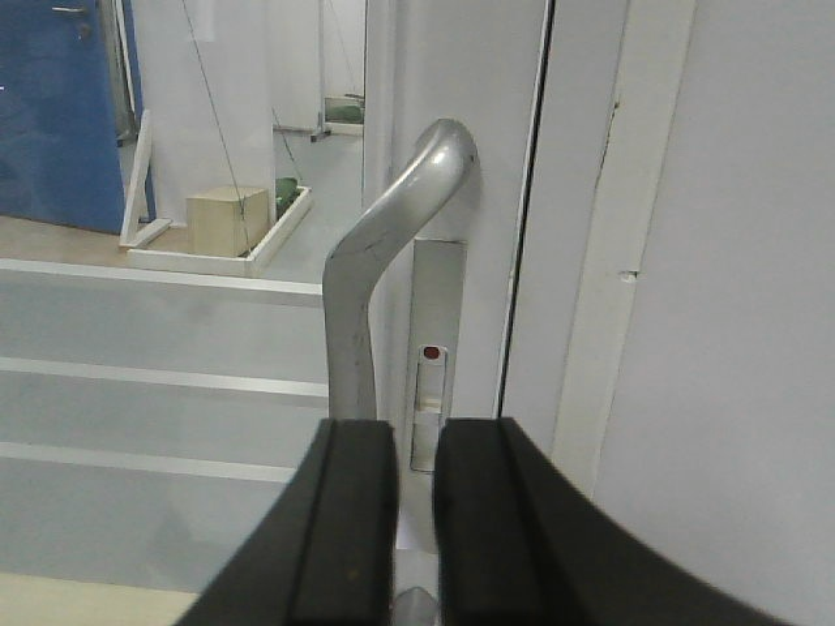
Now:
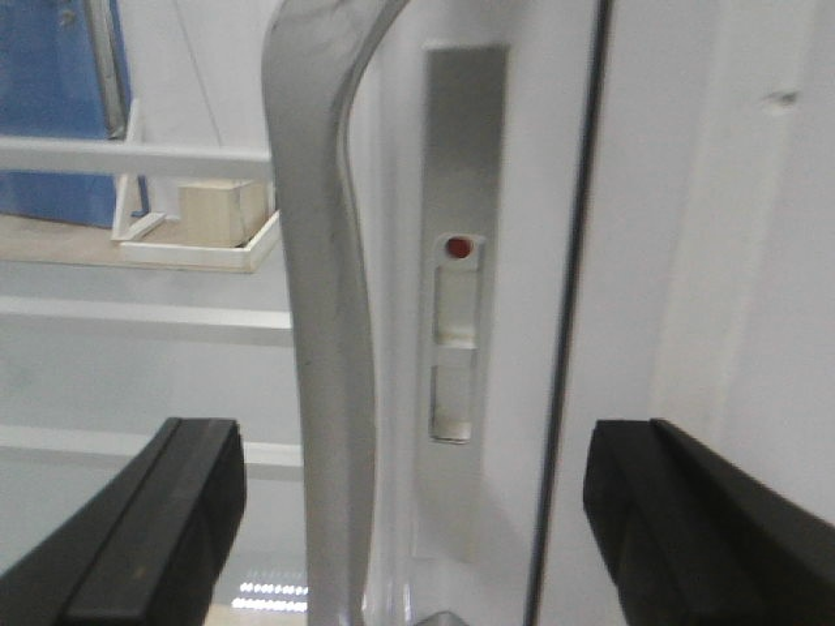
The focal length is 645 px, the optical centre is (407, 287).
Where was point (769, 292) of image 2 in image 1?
[625, 385]
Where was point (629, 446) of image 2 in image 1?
on the gripper
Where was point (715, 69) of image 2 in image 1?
[586, 260]
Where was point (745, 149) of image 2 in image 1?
[606, 303]
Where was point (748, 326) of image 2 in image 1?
[613, 405]
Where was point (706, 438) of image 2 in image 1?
[589, 474]
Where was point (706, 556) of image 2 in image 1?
on the gripper
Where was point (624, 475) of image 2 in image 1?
on the gripper
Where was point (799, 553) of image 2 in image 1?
on the gripper
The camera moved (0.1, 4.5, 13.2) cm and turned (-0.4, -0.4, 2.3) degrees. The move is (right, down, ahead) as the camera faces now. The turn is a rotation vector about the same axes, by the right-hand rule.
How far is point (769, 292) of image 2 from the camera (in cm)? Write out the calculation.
Same point in image 1: (625, 385)
Lens distortion: small
With the camera's turn undone = (625, 385) rotated by (0.4, 0.4, -2.3) degrees = (633, 372)
Parallax in x = 633 - 769 = -136 px
Pixels from centre = 633 - 407 = 226 px
Depth = (focal length * move right - pixels from centre * move ahead) / parallax = (645 * 0.1 - 226 * 13.2) / (-136) = (64.5 - 2983.2) / (-136) = -2918.7 / (-136) = 21.5 cm
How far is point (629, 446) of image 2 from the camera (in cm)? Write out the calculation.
Same point in image 1: it moves with the camera, so can't triangulate
Estimated depth: about 9.9 cm
